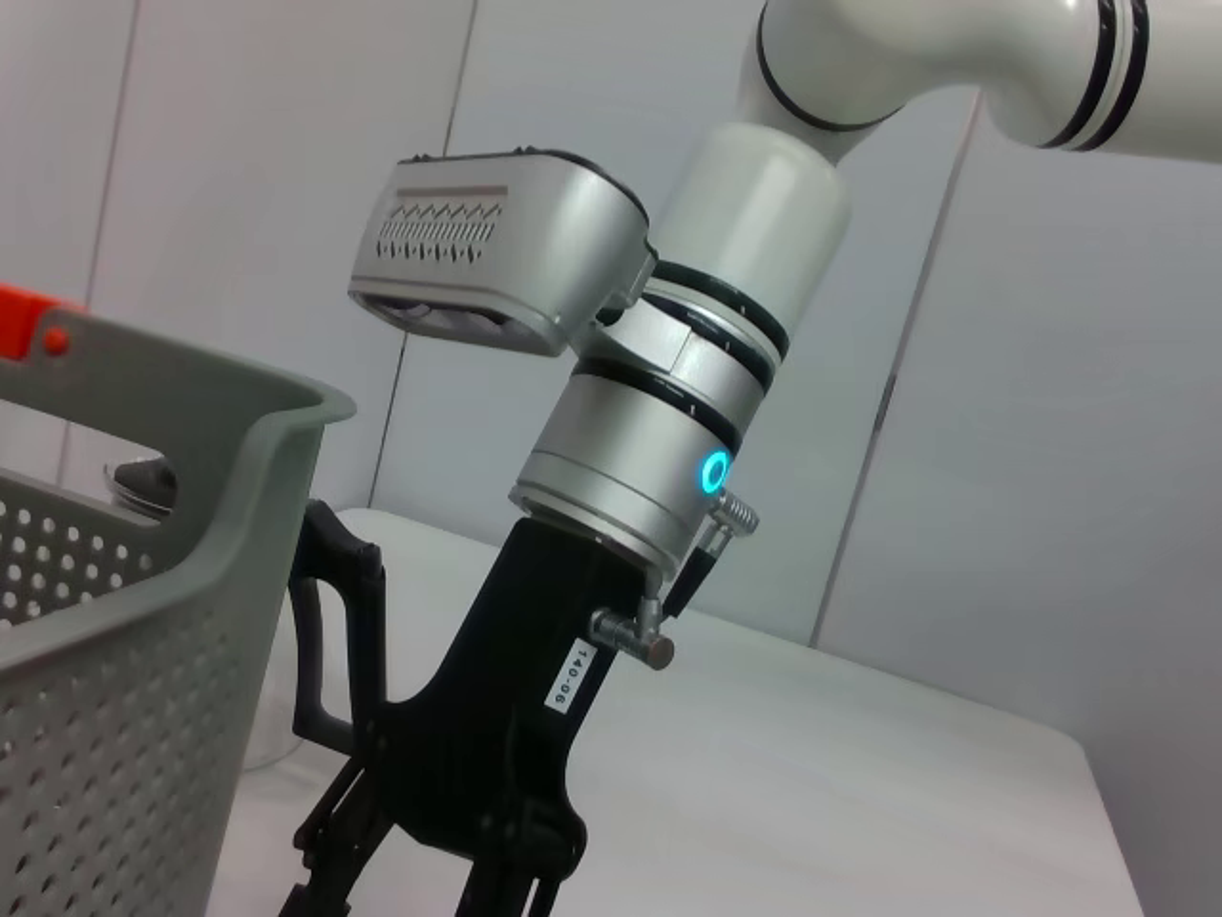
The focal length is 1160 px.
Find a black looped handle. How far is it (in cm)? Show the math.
Position in the image: (333, 554)
Endpoints: (337, 518), (337, 749)
Apparent span = 749 - 518 = 231 px
True span ~ 10.2 cm
Distance = focal length * true span / apparent span = 1160 * 10.2 / 231 = 51.2 cm
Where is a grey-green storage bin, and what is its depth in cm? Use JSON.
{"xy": [138, 625], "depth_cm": 26.7}
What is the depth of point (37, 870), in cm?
25.8
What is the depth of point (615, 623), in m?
0.347
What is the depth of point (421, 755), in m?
0.346
